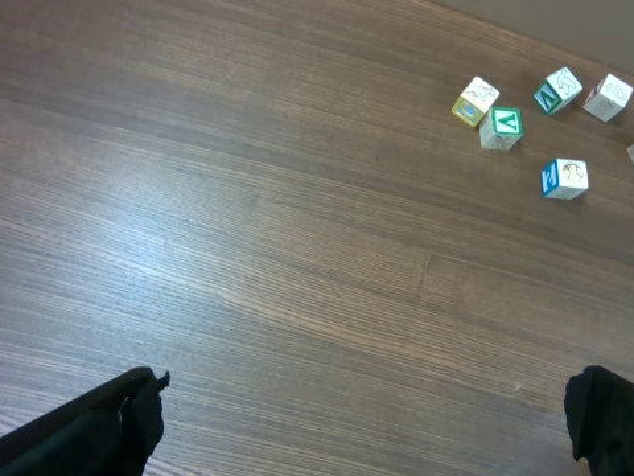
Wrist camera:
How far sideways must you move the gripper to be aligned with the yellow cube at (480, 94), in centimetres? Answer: Right 10.8 centimetres.
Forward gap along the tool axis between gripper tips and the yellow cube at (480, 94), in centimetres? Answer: Around 37.2 centimetres.
